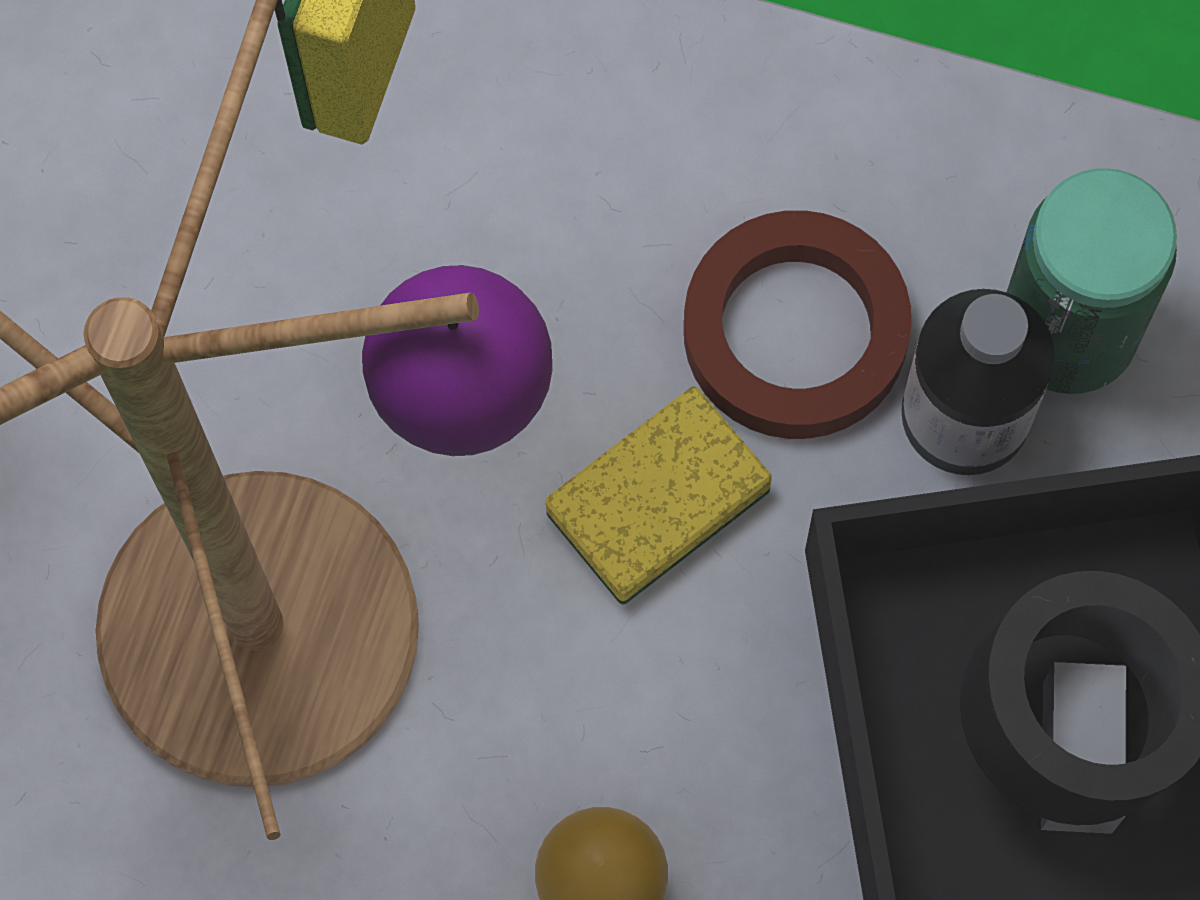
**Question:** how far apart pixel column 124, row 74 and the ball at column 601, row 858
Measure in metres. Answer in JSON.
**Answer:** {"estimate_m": 0.49}

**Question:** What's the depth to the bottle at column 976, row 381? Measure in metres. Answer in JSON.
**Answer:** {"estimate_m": 1.50}

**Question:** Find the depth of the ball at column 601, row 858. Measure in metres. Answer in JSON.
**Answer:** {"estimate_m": 1.48}

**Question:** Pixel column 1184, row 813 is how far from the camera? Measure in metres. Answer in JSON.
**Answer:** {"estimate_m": 1.54}

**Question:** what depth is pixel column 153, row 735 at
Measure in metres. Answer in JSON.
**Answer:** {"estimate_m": 1.55}

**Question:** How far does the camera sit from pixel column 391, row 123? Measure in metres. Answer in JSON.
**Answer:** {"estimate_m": 1.66}

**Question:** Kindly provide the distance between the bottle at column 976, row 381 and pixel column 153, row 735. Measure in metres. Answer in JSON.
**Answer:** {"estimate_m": 0.43}

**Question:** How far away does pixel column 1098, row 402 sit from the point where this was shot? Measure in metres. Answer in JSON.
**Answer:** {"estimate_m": 1.61}

